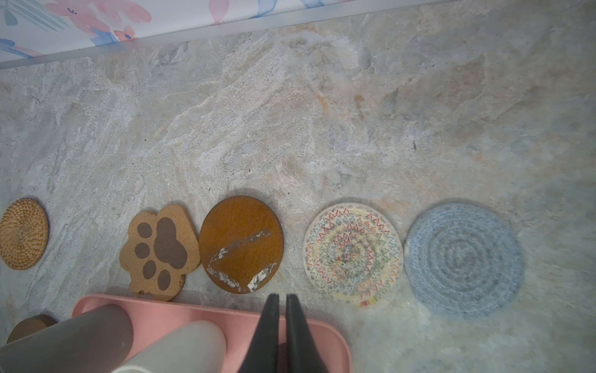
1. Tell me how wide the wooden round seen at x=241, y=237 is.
That'd be about 11.1 centimetres.
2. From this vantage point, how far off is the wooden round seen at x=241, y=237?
Looks like 26.2 centimetres.
